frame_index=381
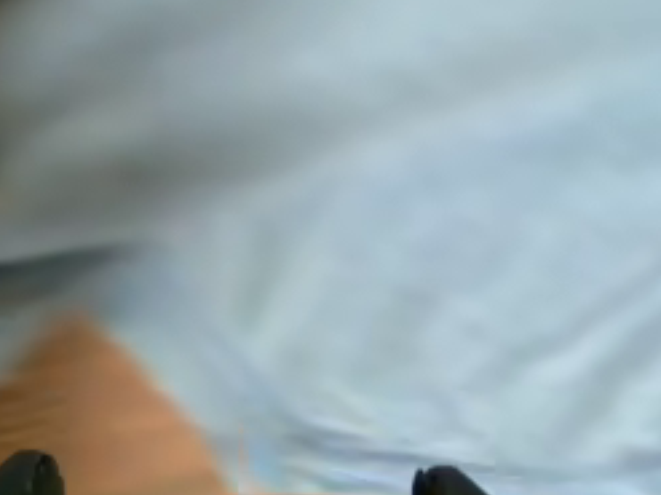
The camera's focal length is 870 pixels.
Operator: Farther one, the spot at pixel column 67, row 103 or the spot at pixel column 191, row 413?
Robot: The spot at pixel column 191, row 413.
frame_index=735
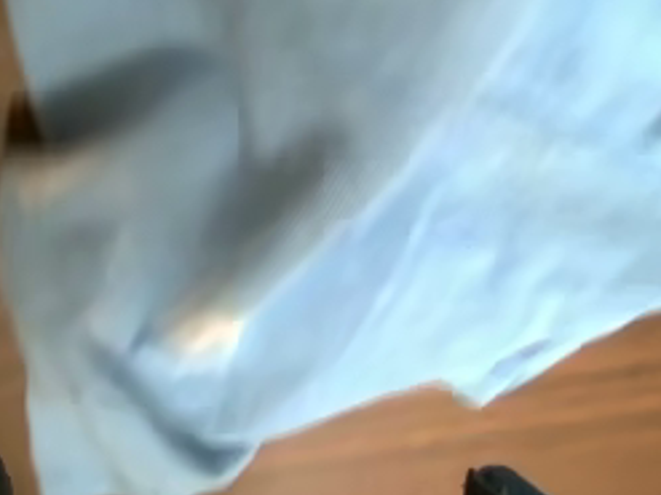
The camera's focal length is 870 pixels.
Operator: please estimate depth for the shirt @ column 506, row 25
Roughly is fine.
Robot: Approx. 0.17 meters.
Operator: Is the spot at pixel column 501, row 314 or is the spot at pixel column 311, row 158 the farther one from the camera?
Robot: The spot at pixel column 501, row 314.
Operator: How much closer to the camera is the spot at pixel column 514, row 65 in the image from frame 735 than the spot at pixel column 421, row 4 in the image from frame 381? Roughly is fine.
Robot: 0.04 meters.
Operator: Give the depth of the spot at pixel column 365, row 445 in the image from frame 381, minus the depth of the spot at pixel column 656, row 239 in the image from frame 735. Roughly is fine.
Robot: 0.06 meters.
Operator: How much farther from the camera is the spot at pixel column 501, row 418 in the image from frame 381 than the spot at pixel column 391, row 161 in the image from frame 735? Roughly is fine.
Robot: 0.10 meters.
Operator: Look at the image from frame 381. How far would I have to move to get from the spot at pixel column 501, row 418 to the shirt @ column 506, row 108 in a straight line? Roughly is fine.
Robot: Approx. 0.10 meters.
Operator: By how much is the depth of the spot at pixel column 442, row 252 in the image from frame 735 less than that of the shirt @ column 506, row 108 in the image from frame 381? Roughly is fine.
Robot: 0.03 meters.
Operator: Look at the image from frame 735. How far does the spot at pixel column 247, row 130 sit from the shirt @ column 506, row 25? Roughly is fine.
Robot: Approx. 0.05 meters.
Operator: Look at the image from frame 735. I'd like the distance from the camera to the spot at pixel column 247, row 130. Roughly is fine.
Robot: Approx. 0.17 meters.
